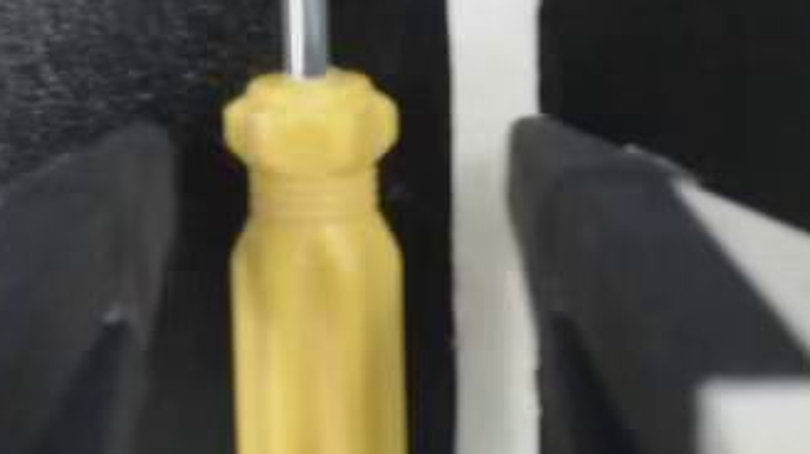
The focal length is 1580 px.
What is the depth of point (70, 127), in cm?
17.0
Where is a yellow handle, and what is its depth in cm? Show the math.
Location: (317, 265)
Edge pixels: (236, 376), (404, 370)
Apparent size = sqrt((404 - 236)**2 + (376 - 370)**2) = 168 px
True size ~ 1.6 cm
Depth = focal length * true size / apparent size = 1580 * 1.6 / 168 = 15.0 cm
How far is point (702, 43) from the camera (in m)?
0.164
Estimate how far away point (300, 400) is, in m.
0.142
